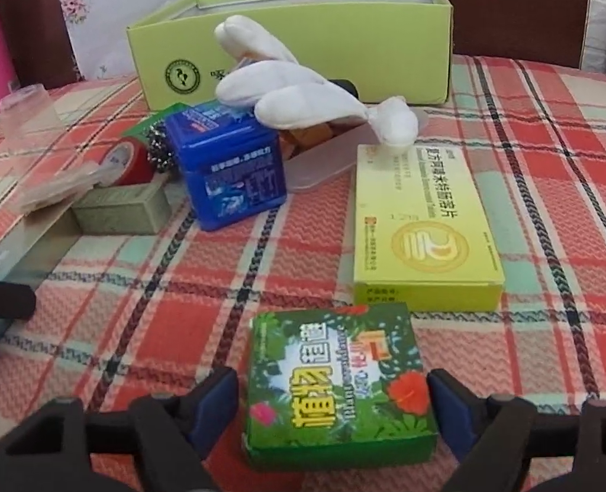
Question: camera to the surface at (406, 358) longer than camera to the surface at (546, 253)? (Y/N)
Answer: N.

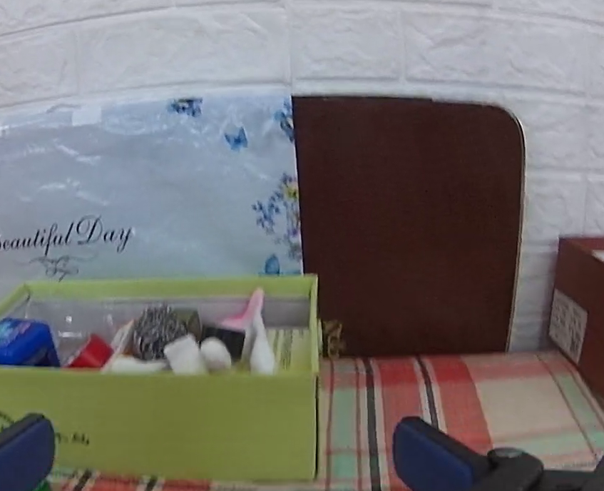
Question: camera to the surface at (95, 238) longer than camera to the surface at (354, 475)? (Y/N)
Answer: Y.

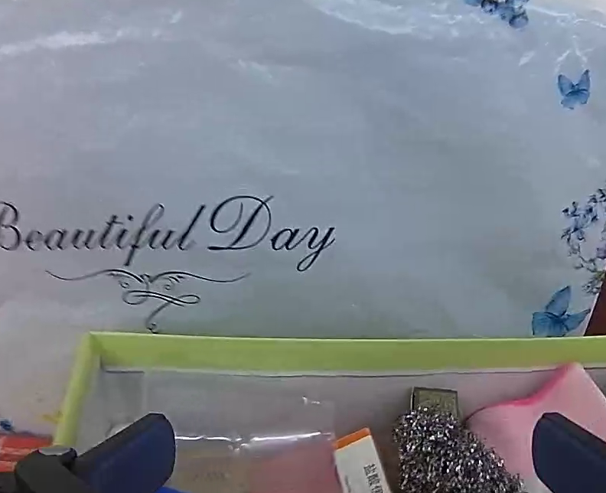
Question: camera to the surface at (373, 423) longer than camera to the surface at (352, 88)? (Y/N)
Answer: Y.

